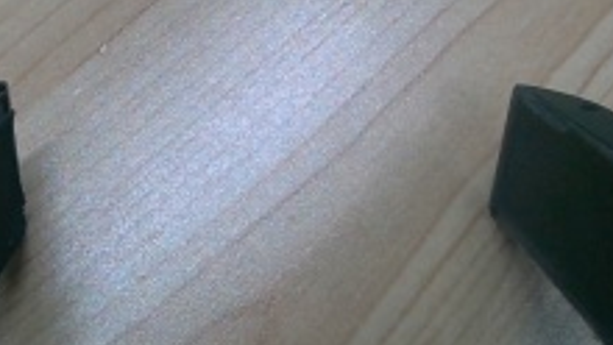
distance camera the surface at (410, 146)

In this image, the depth of the surface at (410, 146) is roughly 112 mm.

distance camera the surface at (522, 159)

In this image, the depth of the surface at (522, 159) is roughly 92 mm.

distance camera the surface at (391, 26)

In this image, the depth of the surface at (391, 26) is roughly 121 mm.

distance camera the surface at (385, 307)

In this image, the depth of the surface at (385, 307) is roughly 102 mm.

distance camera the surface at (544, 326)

In this image, the depth of the surface at (544, 326) is roughly 105 mm.

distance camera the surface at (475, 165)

In this image, the depth of the surface at (475, 165) is roughly 113 mm.

